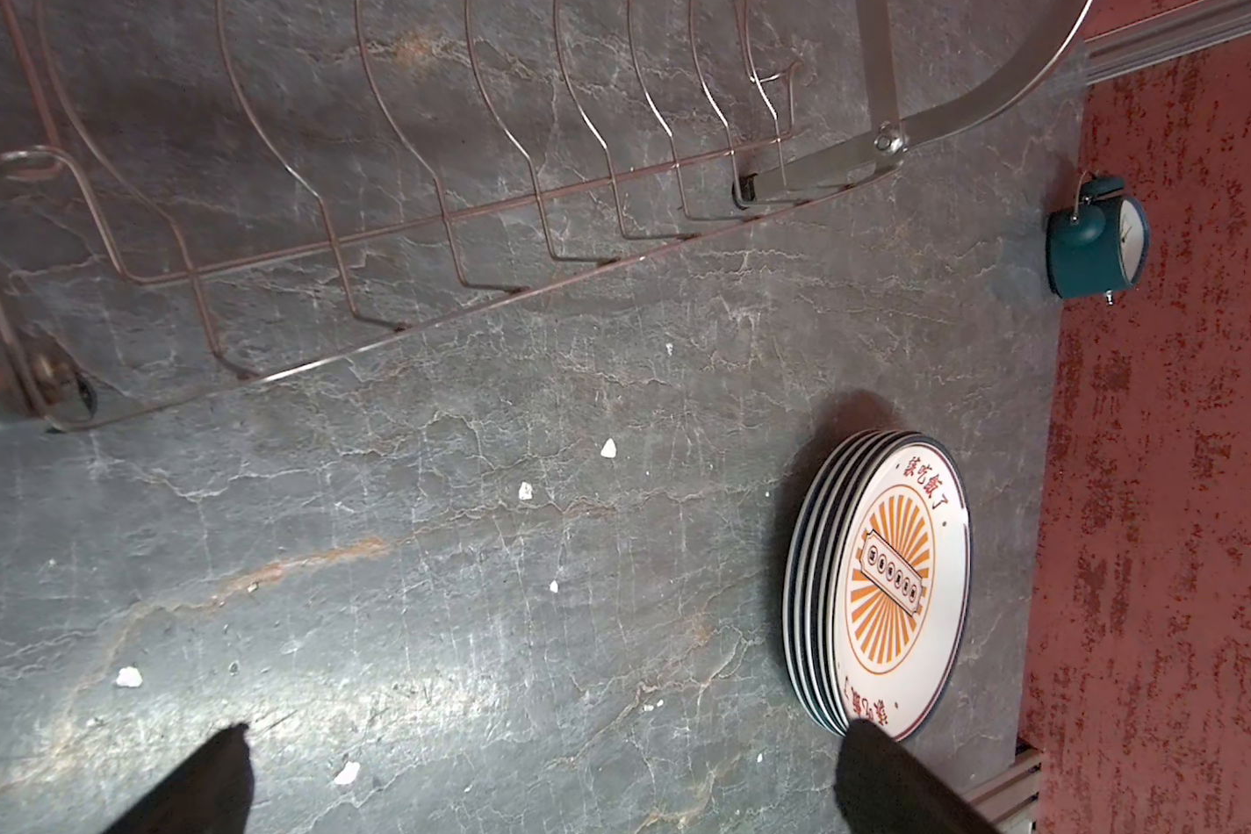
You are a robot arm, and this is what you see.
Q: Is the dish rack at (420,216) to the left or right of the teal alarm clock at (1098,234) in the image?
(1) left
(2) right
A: 1
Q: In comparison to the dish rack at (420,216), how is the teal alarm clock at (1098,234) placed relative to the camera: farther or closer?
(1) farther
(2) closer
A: 1
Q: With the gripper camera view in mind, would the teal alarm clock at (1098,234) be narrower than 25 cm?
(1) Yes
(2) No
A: 1
